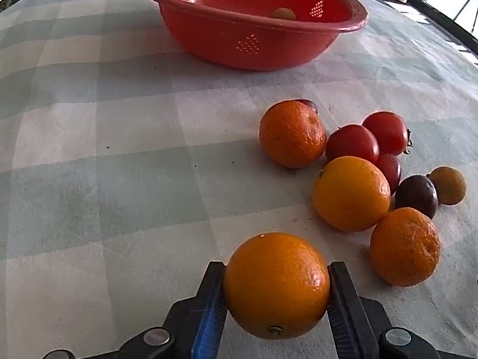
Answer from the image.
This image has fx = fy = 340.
**Question:** I'm curious how wide the round orange is. Use cm.
**Answer:** 3.4

**Question:** How far is the table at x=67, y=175 from me, looking through this camera (cm)?
**Answer:** 16.0

**Question:** How far is the round orange from me, looking through this camera (cm)?
**Answer:** 9.8

